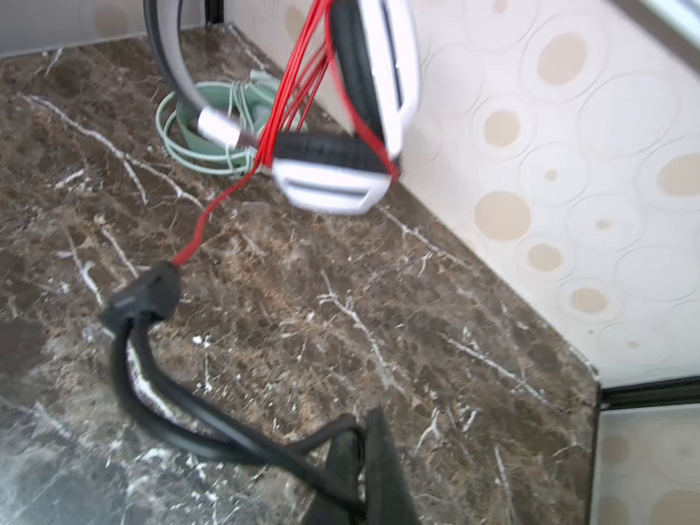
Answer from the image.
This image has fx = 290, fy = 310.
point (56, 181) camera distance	405 millimetres
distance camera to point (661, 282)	460 millimetres
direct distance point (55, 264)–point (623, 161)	761 millimetres
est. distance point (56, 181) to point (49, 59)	232 millimetres
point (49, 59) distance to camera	482 millimetres
